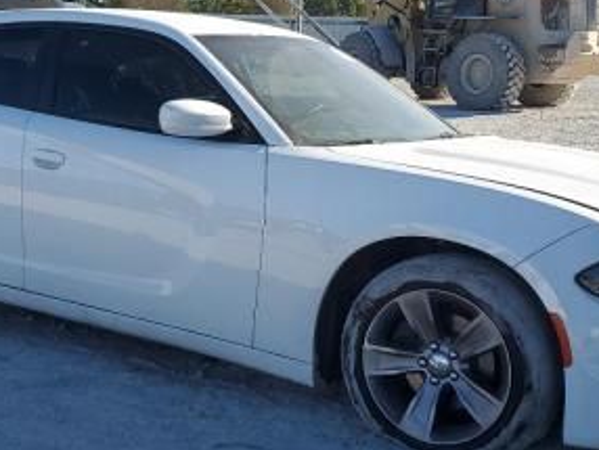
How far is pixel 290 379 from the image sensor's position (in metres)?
3.99

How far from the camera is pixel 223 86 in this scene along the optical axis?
420cm

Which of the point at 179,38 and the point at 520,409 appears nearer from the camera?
the point at 520,409

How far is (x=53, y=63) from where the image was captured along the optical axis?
4654 millimetres

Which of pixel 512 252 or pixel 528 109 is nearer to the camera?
pixel 512 252

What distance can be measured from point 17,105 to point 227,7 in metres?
61.6

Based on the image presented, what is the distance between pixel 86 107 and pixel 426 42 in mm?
15218

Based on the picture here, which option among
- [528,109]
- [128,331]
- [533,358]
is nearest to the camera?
[533,358]

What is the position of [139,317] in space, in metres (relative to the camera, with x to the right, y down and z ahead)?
(-0.64, 0.37, 4.22)

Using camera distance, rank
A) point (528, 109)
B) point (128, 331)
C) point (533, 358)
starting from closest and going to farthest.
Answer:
point (533, 358) < point (128, 331) < point (528, 109)

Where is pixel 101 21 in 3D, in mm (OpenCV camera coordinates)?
(-873, -896, 4635)

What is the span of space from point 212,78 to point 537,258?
1.53 m

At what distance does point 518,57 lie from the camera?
17.8 metres

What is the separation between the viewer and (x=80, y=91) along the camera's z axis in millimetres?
4536

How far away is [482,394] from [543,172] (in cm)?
88

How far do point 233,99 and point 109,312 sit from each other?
39.7 inches

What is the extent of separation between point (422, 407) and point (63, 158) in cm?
181

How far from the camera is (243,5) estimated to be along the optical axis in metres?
65.0

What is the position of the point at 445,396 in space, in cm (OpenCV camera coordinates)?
(50, 60, 371)

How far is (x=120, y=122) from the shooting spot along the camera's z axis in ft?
14.3

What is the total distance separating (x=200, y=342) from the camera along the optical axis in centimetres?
409

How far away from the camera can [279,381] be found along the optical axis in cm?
443
